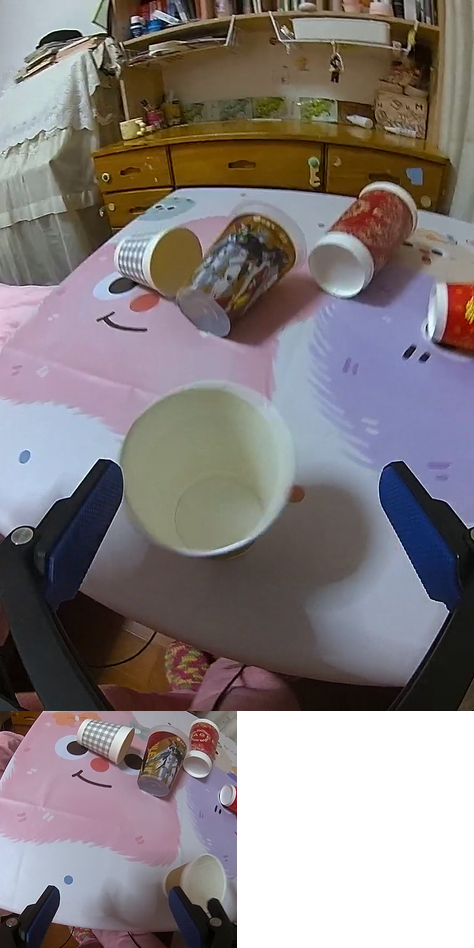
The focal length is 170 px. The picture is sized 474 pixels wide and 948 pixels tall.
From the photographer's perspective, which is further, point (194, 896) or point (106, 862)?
point (106, 862)

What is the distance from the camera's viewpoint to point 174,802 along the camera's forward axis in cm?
37.9

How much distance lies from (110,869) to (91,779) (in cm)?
18.4

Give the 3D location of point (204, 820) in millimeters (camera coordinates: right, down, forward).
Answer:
(218, -25, 393)

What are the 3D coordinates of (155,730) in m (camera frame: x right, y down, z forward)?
(0.084, -0.226, 0.333)

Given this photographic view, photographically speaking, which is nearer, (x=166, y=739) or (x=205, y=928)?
(x=205, y=928)

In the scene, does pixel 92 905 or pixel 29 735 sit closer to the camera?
pixel 92 905

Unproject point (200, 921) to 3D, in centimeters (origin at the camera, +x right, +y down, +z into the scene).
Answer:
(4.5, 4.8, 7.4)

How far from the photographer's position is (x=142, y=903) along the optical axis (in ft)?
0.954

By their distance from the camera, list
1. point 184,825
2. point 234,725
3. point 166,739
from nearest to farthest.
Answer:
1. point 166,739
2. point 184,825
3. point 234,725

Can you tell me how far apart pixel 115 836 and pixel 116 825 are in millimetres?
23

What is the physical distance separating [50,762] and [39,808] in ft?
0.365

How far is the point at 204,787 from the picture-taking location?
0.431m

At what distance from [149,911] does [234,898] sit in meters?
0.271

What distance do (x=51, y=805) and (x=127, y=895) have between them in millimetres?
217

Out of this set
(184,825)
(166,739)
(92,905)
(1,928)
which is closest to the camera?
(1,928)

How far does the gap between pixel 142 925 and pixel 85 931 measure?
0.768 m

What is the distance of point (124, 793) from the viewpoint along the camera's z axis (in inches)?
13.68

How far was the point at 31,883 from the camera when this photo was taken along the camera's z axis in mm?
250

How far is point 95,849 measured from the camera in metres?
0.297

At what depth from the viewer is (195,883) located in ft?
0.761

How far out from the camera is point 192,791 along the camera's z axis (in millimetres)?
409

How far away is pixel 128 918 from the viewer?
10.87 inches
